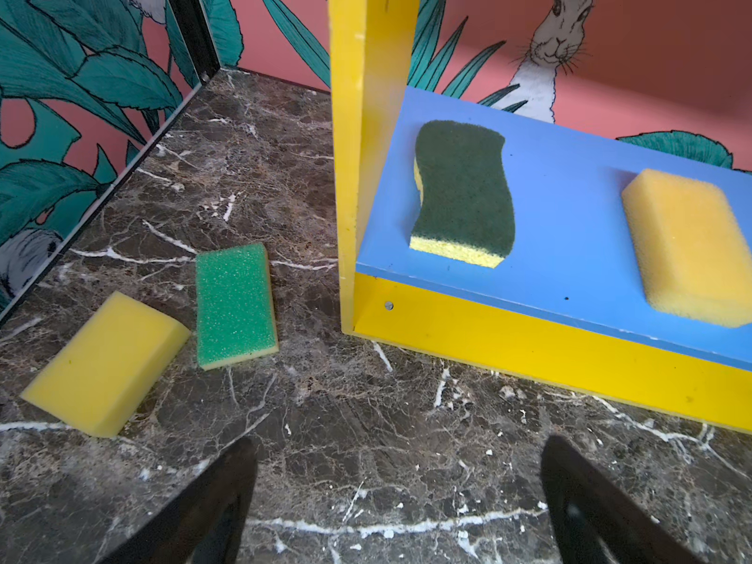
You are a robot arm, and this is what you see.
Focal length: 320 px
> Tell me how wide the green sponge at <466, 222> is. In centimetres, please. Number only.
6.6
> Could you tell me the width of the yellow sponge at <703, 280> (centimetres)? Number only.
8.3
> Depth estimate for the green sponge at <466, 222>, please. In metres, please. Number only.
0.213
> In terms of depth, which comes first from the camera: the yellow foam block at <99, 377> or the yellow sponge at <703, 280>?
yellow sponge
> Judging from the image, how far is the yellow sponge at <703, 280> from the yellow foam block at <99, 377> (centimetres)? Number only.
46.6
